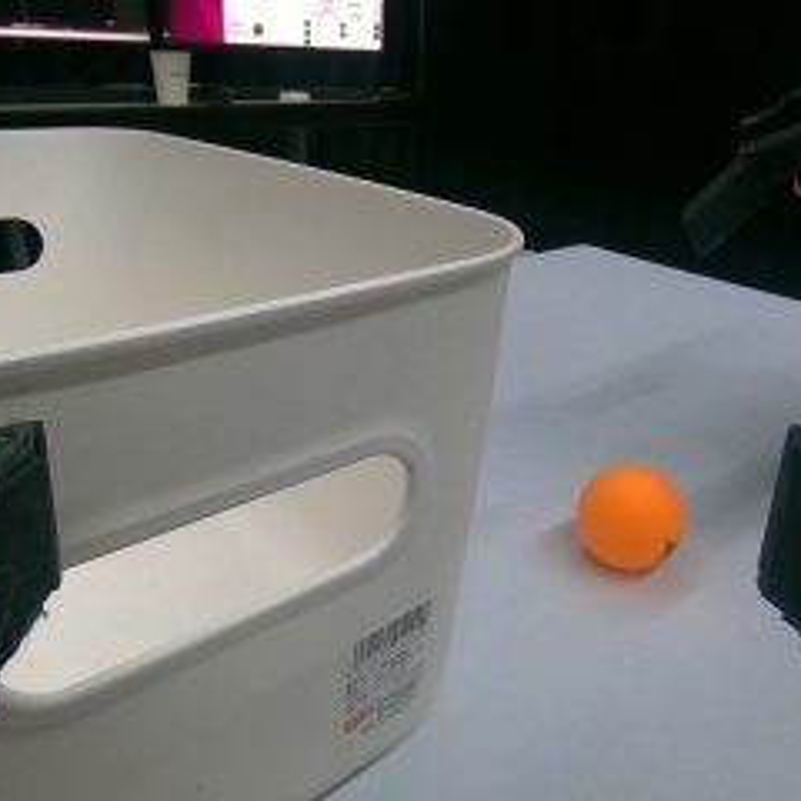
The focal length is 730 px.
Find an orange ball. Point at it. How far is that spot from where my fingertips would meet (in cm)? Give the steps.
Where the fingertips would meet: at (409, 442), depth ~ 11.2 cm
Orange ball: at (632, 518), depth ~ 26.9 cm
Forward = object depth - fingertip depth = 26.9 - 11.2 = 15.7 cm
Right of the fingertips ~ 9.8 cm
Down from the fingertips ~ 3.8 cm
Total distance = sqrt(forward**2 + right**2 + down**2) = sqrt(15.7**2 + 9.8**2 + 3.8**2) = 18.9 cm
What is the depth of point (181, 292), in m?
0.31
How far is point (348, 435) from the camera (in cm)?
14.2
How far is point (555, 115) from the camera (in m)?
1.08
